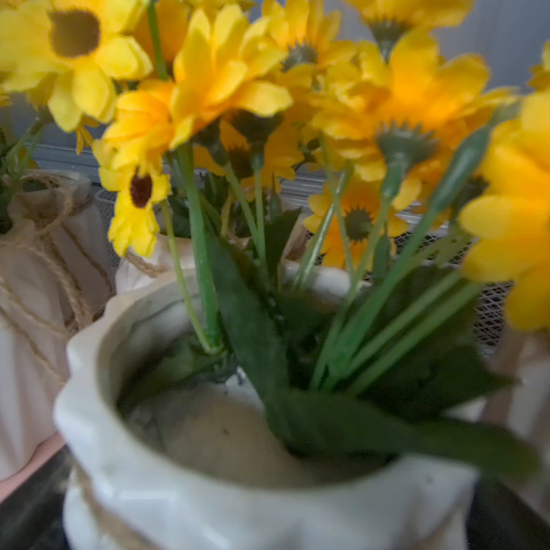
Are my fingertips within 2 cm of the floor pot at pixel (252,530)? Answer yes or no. no
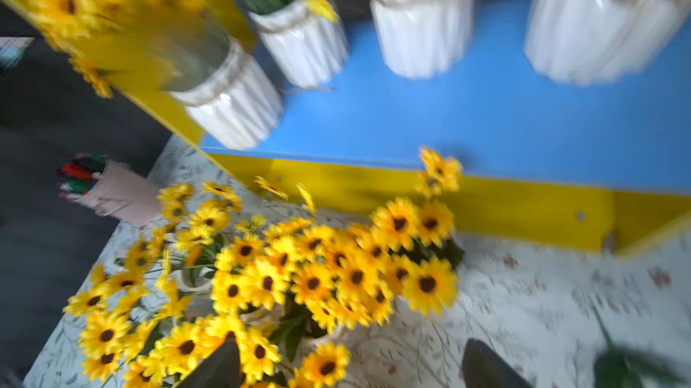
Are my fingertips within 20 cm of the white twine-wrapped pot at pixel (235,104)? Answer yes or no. no
